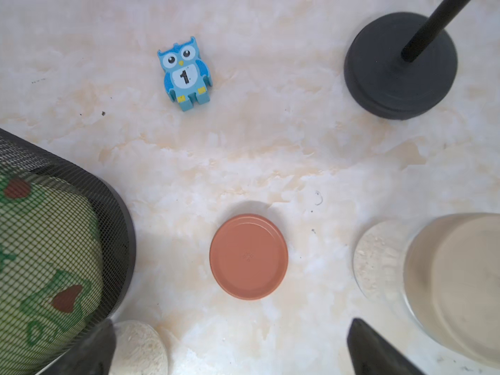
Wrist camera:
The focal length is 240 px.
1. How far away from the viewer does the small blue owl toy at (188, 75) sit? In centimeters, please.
Approx. 26.6cm
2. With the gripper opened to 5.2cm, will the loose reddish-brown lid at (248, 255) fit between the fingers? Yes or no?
No
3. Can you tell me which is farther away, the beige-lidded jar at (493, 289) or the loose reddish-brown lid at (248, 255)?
The loose reddish-brown lid
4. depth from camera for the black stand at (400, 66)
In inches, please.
Approx. 10.0in
